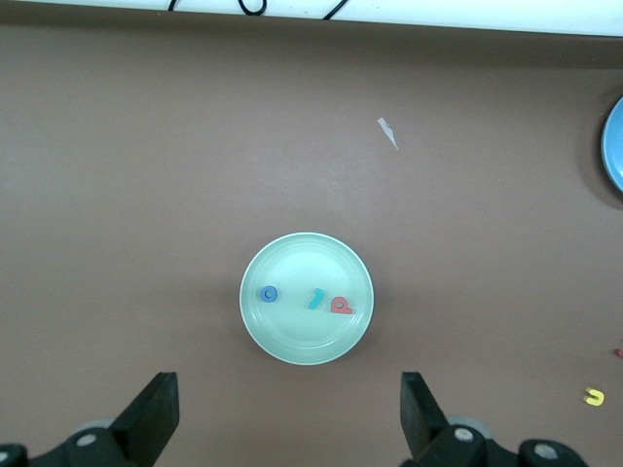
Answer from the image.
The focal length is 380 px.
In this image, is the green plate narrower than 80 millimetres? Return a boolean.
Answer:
False
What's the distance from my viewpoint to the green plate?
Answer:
Approximately 576 millimetres.
